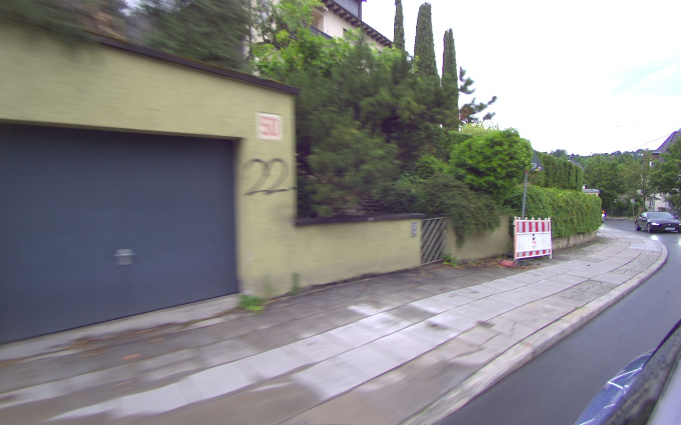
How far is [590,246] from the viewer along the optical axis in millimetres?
12622

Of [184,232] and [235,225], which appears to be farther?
[235,225]

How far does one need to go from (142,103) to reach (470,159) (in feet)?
22.6

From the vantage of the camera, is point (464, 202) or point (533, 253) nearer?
point (464, 202)

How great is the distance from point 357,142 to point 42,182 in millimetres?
3516

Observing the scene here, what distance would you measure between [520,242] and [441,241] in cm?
190

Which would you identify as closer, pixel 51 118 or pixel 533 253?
pixel 51 118

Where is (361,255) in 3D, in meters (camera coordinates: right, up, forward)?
(0.45, -0.79, 6.11)

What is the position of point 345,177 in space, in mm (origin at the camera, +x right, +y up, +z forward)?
(134, 393, 4674)

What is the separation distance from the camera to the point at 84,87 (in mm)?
3550

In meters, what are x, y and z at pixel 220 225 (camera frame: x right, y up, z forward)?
(-1.57, -0.23, 4.81)

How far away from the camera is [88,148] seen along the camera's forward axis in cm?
383

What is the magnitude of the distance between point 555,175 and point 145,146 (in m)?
14.3

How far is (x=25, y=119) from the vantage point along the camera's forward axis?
10.9 feet

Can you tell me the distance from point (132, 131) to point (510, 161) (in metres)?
7.33

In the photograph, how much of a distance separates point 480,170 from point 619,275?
3584mm

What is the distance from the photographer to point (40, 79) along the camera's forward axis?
3.34 metres

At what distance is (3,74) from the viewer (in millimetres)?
3164

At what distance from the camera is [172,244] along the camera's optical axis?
442 centimetres

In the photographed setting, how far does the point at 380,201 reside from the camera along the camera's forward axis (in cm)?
939

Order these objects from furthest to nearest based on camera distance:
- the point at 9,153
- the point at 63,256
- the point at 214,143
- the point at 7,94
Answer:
1. the point at 214,143
2. the point at 63,256
3. the point at 9,153
4. the point at 7,94

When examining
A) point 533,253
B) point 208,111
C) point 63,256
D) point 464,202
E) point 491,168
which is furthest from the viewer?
point 533,253

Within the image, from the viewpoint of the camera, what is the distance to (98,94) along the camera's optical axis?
361cm
